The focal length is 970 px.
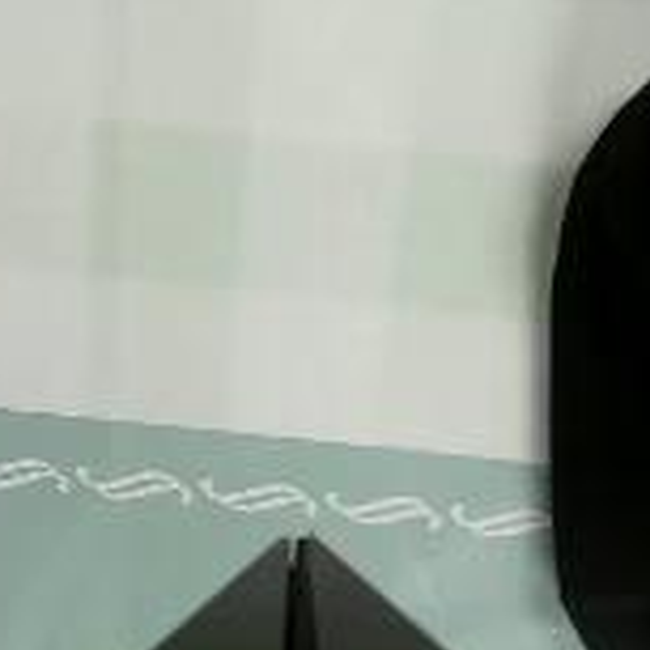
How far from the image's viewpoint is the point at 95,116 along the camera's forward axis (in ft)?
0.825

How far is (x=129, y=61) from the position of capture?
0.248 metres

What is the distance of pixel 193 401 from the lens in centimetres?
27.4

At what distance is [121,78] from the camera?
0.249 m

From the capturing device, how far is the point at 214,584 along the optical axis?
29.1 centimetres

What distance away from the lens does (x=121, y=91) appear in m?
0.250

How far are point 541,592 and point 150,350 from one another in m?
0.137

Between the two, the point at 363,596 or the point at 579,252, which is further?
the point at 579,252

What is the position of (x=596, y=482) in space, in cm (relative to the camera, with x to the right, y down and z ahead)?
(7.6, 4.4, 27.4)

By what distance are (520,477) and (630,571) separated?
1.61 inches

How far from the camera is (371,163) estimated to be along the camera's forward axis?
10.08 inches

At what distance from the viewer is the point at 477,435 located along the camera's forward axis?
0.912ft

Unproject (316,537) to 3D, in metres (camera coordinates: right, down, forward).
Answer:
(-0.002, 0.063, 0.286)

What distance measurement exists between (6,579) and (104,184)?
4.95 inches

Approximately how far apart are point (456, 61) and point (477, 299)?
0.204 ft

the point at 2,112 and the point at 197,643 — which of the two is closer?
the point at 197,643

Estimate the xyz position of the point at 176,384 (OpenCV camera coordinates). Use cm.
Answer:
(-4.2, 1.7, 27.3)

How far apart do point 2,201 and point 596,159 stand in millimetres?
155

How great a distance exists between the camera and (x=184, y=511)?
28.4cm

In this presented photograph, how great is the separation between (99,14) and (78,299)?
7.4cm
